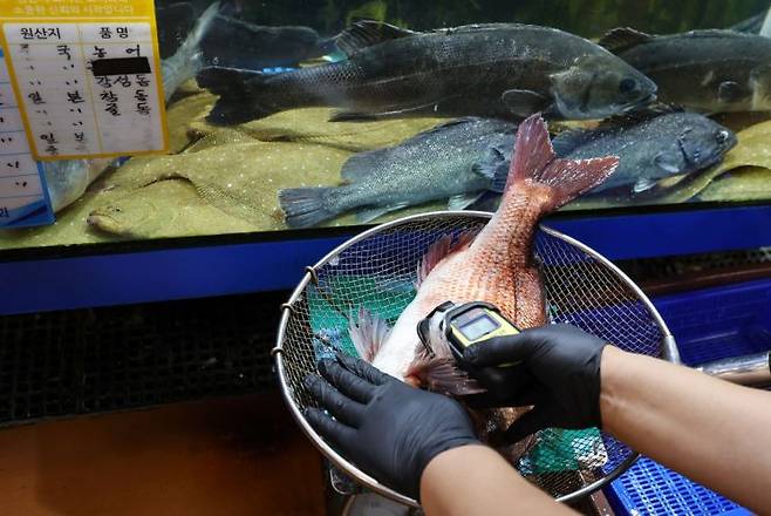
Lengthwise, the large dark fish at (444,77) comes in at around 0.5 m.
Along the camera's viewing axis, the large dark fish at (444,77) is 1.3 m out.
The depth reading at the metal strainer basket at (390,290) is 1.3 m.
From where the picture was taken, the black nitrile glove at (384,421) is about 1.0 m away.
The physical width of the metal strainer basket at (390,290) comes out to 0.4 m.
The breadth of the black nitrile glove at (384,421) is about 0.1 m.
